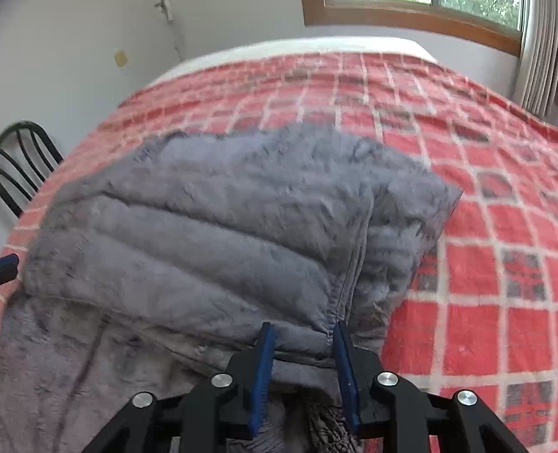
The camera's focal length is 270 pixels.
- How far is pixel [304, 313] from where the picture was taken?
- 12.1 cm
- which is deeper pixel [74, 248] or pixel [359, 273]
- pixel [74, 248]
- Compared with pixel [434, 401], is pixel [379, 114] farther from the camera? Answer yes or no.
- yes
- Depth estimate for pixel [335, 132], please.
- 26.1 cm
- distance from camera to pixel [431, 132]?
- 26.1 cm
